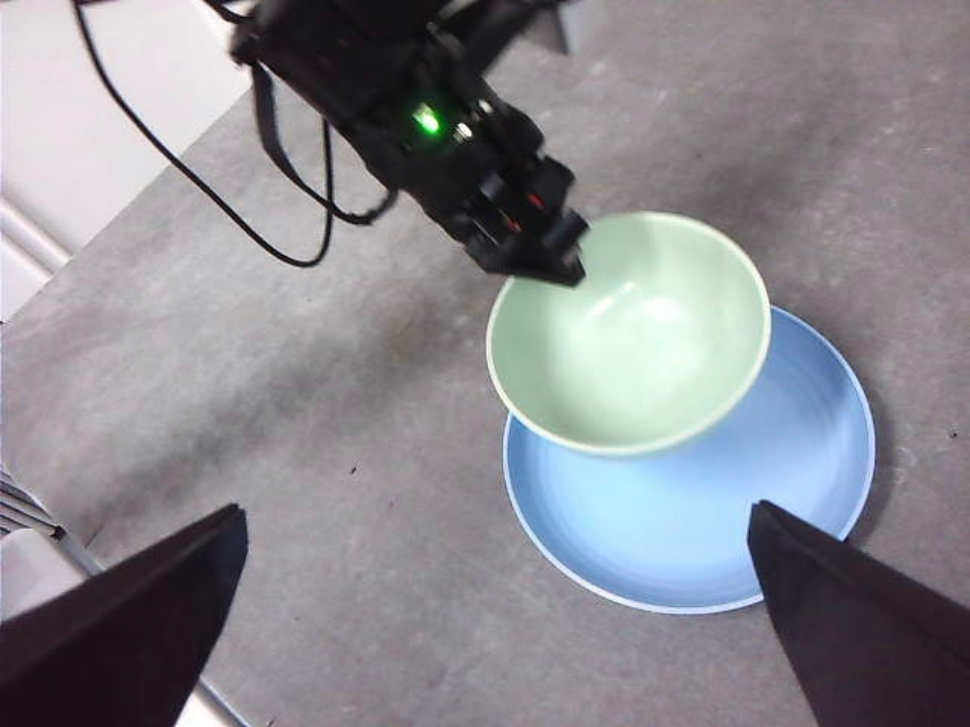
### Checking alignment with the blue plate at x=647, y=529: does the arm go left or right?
Right.

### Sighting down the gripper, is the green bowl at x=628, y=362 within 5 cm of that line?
No.

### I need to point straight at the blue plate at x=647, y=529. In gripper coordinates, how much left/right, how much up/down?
Right by 0.084 m, then down by 0.154 m.

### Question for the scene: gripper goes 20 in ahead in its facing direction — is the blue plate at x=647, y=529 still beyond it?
No.

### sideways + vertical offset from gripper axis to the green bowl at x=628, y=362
Right by 0.073 m, then down by 0.067 m.

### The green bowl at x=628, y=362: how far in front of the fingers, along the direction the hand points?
Approximately 0.253 m.

